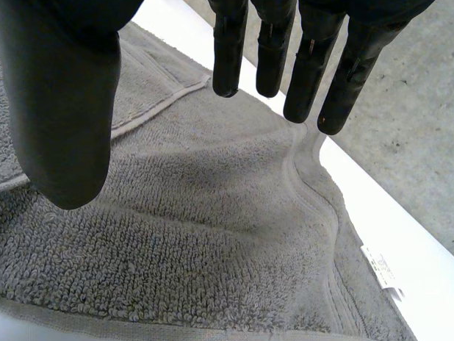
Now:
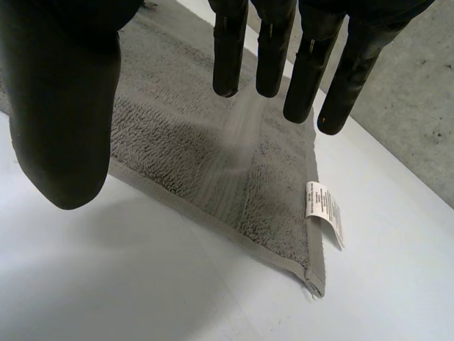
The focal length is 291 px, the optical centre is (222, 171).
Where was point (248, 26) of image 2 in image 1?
hidden
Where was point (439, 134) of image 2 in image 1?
[397, 144]
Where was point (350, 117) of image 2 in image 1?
hidden
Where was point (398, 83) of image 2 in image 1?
[361, 95]
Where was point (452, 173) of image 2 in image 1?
[409, 180]
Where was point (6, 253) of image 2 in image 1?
out of view
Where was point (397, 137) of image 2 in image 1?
[360, 146]
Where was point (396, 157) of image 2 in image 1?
[359, 165]
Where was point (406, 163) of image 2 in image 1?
[369, 171]
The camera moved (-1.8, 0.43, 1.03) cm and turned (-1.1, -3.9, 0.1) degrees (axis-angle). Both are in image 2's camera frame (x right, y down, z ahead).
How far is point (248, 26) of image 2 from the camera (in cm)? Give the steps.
Match in image 1: hidden, so can't triangulate
Estimated depth: about 74.2 cm
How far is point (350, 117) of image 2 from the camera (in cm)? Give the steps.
Match in image 1: hidden, so can't triangulate
Estimated depth: about 60.5 cm
